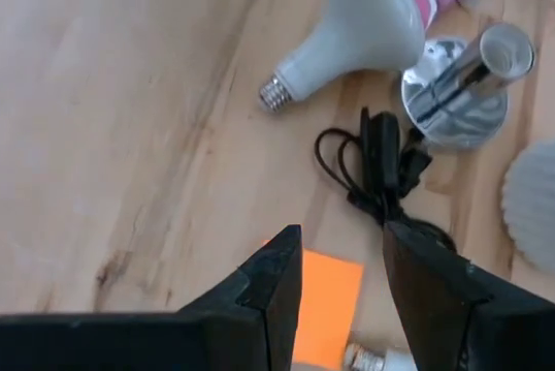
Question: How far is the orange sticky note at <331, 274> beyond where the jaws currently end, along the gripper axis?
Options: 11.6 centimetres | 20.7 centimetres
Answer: 11.6 centimetres

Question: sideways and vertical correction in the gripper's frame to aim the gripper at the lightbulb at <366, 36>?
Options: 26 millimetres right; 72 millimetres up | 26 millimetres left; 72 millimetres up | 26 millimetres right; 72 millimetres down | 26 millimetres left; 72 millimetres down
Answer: 26 millimetres right; 72 millimetres up

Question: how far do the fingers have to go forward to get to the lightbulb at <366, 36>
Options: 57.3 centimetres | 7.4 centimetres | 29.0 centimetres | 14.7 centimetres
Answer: 14.7 centimetres

